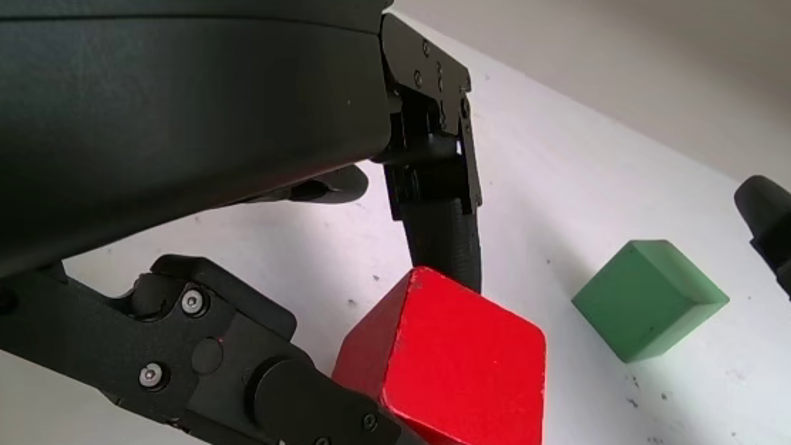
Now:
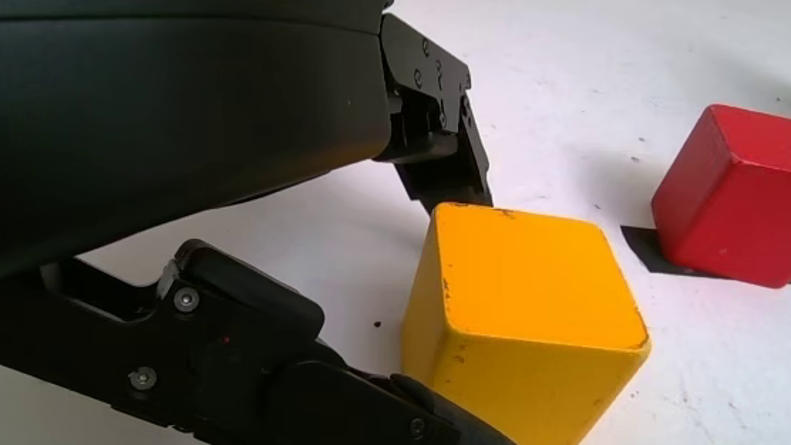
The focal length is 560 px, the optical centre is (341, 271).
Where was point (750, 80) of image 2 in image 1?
[526, 232]
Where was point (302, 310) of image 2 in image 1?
on the gripper
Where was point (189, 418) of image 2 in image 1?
on the gripper
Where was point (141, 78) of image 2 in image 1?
on the gripper
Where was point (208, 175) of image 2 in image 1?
on the gripper
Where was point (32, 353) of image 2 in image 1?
on the gripper
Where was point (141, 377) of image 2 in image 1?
on the gripper
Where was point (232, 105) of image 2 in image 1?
on the gripper
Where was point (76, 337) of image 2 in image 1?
on the gripper
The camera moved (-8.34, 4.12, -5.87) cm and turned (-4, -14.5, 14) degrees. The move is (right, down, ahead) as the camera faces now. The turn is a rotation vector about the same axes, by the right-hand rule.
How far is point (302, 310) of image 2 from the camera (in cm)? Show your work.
Same point in image 1: it moves with the camera, so can't triangulate
Depth by eye ≈ 8.8 cm
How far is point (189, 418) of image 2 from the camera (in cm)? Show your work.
Same point in image 1: it moves with the camera, so can't triangulate
Depth by eye ≈ 8.5 cm
